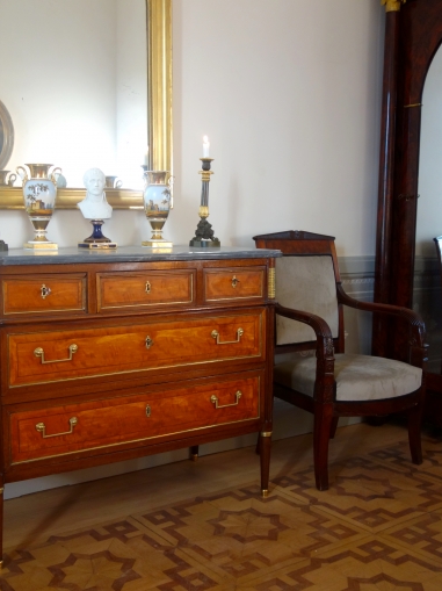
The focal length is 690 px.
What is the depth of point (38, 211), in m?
2.107
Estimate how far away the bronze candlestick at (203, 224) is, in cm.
249.0
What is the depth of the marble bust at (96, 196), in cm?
224.8
